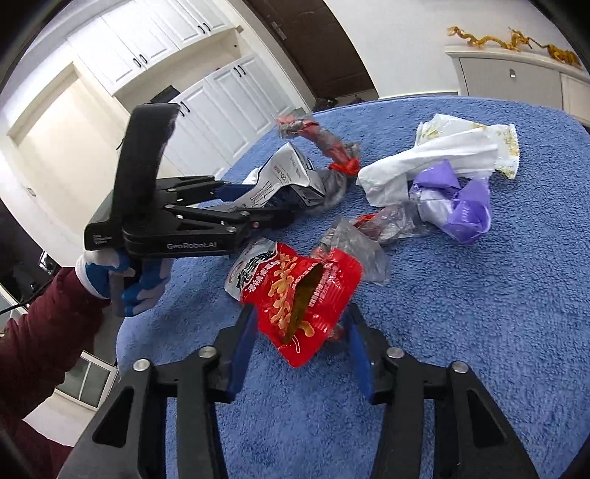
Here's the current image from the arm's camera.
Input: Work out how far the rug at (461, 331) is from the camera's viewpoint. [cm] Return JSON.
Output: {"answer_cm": 8.8}
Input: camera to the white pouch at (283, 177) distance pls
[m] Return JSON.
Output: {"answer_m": 0.192}
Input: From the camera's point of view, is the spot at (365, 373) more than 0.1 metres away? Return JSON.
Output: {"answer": false}
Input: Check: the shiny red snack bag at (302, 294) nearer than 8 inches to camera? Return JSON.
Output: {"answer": true}
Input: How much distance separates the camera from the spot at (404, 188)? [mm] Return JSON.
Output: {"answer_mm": 149}
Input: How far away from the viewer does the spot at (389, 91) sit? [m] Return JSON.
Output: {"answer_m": 1.208}
